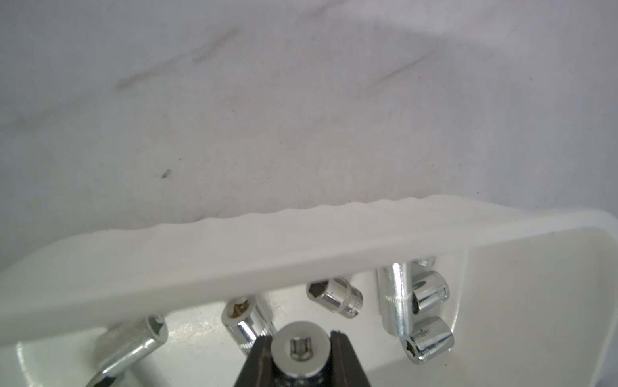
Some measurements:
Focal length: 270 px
Prompt: Identify whichever of the chrome socket near <298, 351> and the point at <589, 316> lies farther from the camera.
A. the chrome socket near <298, 351>
B. the point at <589, 316>
Response: B. the point at <589, 316>

Prompt: depth of the point at <327, 19>
A. 213 mm
B. 103 mm
Response: B. 103 mm

Prompt: What's the 3D distance the chrome socket near <298, 351> to the point at <504, 164>?
A. 19 mm
B. 156 mm
C. 77 mm
D. 38 mm
Response: B. 156 mm

